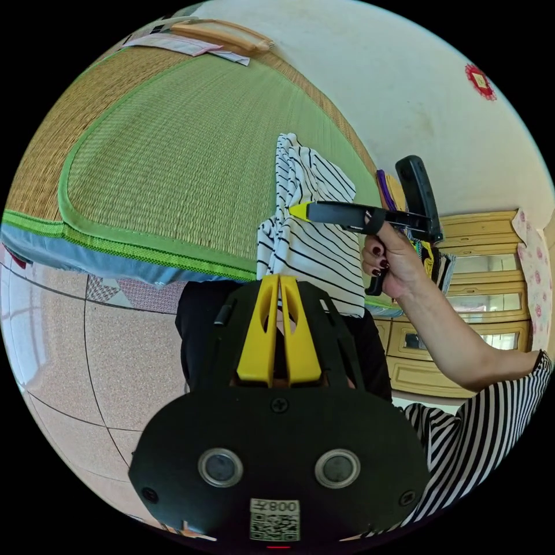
(1) Between point column 167, row 154 and point column 152, row 310, which is nearer the lens?
Solution: point column 167, row 154
(2) Quick one: how much further out is point column 270, row 177 than point column 219, row 206 in centimetres?
Solution: 9.8 centimetres
(3) depth of point column 395, row 205
Measure in centimetres.
Solution: 113.1 centimetres
(4) Camera-to-point column 174, row 172 range in centimetres?
Solution: 21.3 centimetres
